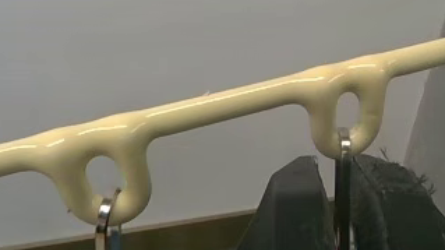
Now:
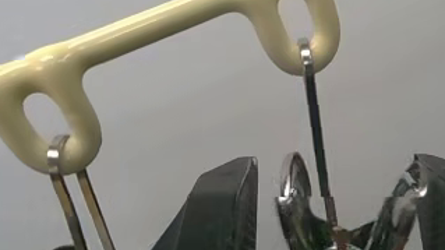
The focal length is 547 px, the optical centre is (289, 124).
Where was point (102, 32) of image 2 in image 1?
moved
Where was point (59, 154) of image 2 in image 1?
moved
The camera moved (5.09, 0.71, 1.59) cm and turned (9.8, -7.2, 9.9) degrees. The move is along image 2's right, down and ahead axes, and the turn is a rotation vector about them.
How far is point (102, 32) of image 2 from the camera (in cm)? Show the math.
Match in image 1: it moved, so can't triangulate
Estimated depth ~ 10.4 cm
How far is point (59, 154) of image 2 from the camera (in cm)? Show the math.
Match in image 1: it moved, so can't triangulate
Estimated depth ~ 11.4 cm
